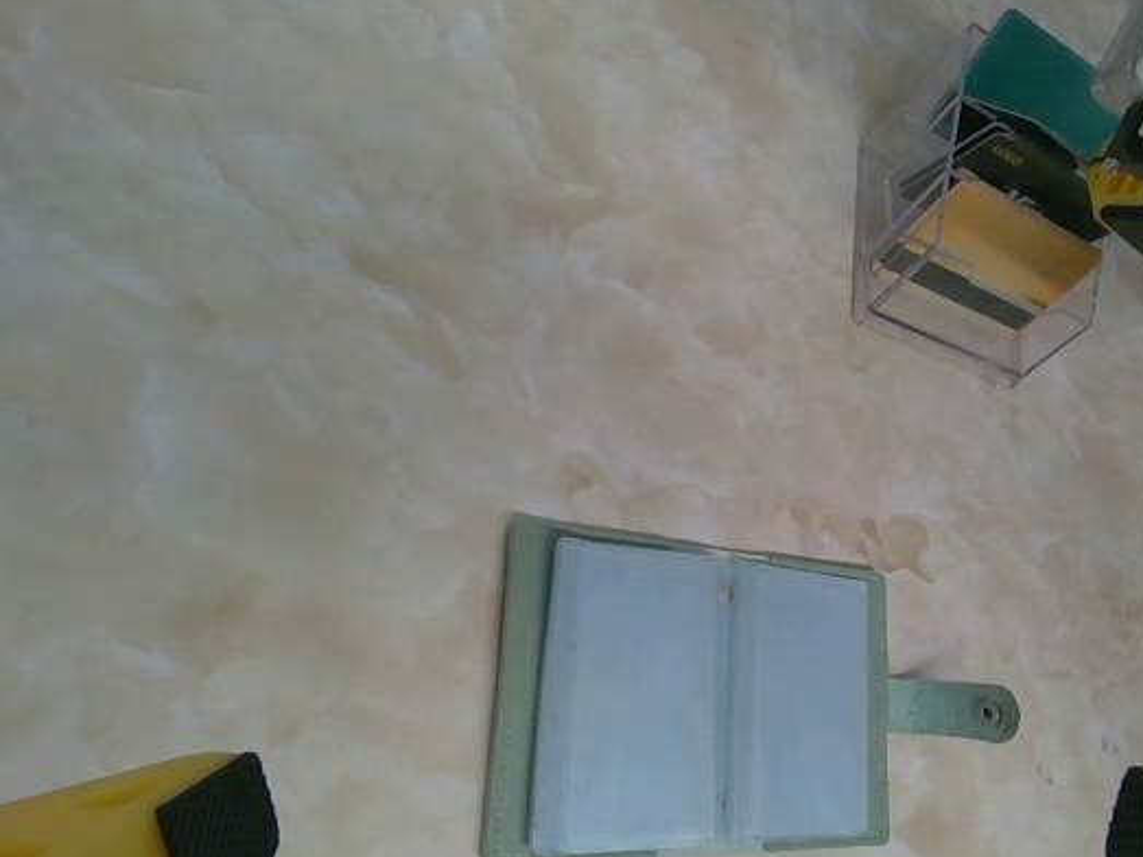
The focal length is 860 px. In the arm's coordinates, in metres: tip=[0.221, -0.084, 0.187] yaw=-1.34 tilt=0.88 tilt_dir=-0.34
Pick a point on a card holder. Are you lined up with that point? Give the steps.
Card holder: pixel (696, 694)
Where the gripper would land, going straight down: (342, 742)
Error right in the image ≈ 0.112 m
Error up in the image ≈ 0.016 m
Image right, in the arm's axes = (cos(yaw), sin(yaw)) = (cos(-1.34), sin(-1.34)) = (0.229, -0.973)
Image up, in the arm's axes = (-sin(yaw), cos(yaw)) = (0.973, 0.229)
Move = error right × image right + error up × image up = 0.112 × (0.229, -0.973) + 0.016 × (0.973, 0.229) = (0.041, -0.105) m
Goal = tip + move = (0.221, -0.084) + (0.041, -0.105) = (0.262, -0.189) m
Distance to move = √(0.041² + (-0.105)²) = 0.113 m
Lined up (within 0.02 m)? 0.113 ≥ 0.02, so no
